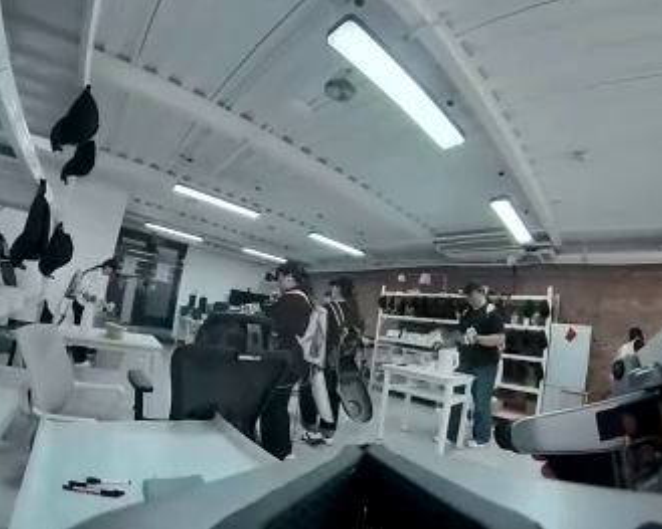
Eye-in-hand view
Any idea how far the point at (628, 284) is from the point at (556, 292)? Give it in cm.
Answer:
106.2 centimeters
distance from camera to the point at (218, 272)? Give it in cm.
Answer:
551.2 centimeters
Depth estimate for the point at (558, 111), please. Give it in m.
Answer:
1.841 meters
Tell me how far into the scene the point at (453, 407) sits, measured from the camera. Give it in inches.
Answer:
109.0 inches
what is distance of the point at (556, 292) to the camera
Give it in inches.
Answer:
148.2 inches
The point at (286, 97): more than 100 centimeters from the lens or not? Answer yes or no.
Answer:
yes
